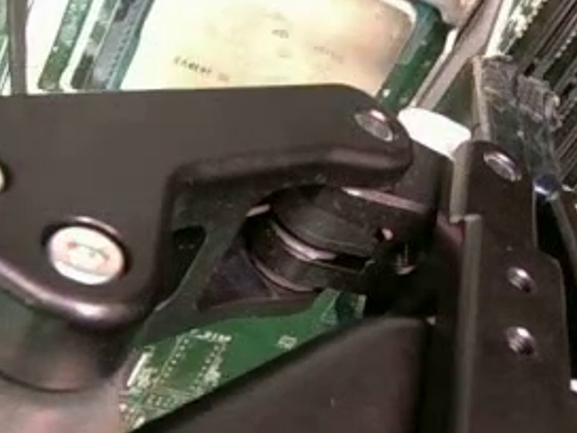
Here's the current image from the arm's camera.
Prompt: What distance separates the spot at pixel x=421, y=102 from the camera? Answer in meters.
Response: 0.163 meters

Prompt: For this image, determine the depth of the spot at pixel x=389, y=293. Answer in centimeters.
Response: 11.8 centimeters

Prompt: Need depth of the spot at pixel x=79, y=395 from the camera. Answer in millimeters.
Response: 76 millimeters

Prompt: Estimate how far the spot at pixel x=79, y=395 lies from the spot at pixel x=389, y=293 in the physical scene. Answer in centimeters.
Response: 5.3 centimeters

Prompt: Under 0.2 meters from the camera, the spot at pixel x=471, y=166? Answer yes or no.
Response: Yes

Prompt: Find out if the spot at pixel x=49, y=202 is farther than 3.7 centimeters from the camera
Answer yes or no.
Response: Yes

